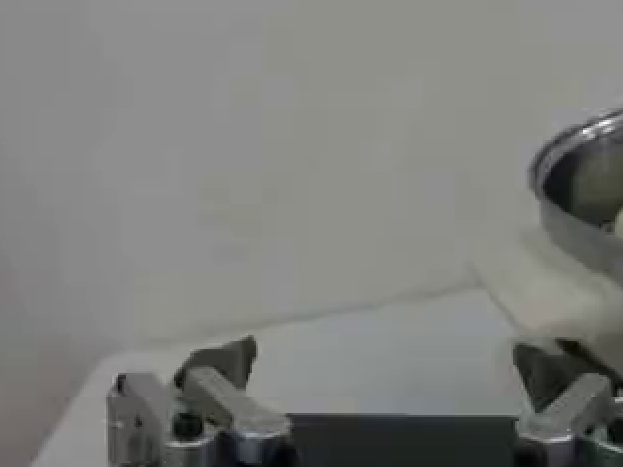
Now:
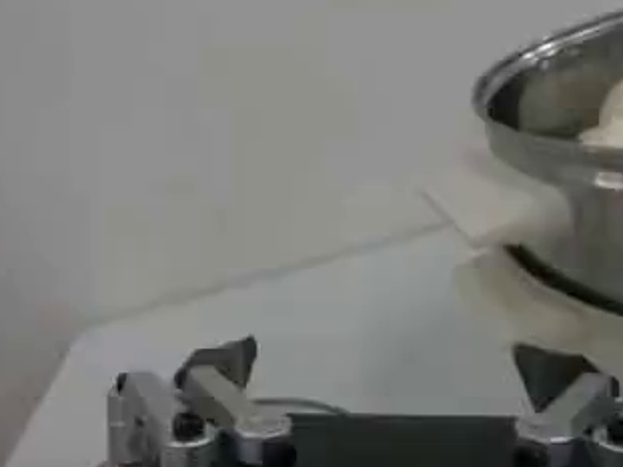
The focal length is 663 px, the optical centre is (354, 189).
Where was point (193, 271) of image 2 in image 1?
[224, 306]
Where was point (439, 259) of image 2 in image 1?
[473, 320]
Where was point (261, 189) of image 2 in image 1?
[300, 231]
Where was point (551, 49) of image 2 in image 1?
[609, 126]
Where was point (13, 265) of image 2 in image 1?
[50, 283]
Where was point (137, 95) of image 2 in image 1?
[188, 128]
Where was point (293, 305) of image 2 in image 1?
[321, 352]
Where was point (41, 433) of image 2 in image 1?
[59, 457]
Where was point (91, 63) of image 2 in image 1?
[148, 94]
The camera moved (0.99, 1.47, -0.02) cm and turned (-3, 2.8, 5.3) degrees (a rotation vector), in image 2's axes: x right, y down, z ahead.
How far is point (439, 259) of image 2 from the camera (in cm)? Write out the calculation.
In image 1: (473, 320)
Lens distortion: small
Without the rotation = (473, 320) rotated by (3, -2.8, -5.3) degrees = (449, 274)
Disparity in y = 274 - 259 = 15 px
Pixels from centre = 274 - 189 = 85 px
Depth = (focal length · move down - pixels from centre · move ahead) / disparity = (663 · 1.47 - 85 · (-0.02)) / 15 = (974.61 - (-1.7)) / 15 = 976.31 / 15 = 65.1 cm
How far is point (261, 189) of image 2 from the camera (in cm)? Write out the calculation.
In image 1: (300, 231)
Lens distortion: small
Without the rotation = (300, 231) rotated by (3, -2.8, -5.3) degrees = (270, 203)
Disparity in y = 203 - 189 = 14 px
Pixels from centre = 203 - 189 = 14 px
Depth = (focal length · move down - pixels from centre · move ahead) / disparity = (663 · 1.47 - 14 · (-0.02)) / 14 = (974.61 - (-0.28)) / 14 = 974.89 / 14 = 69.6 cm
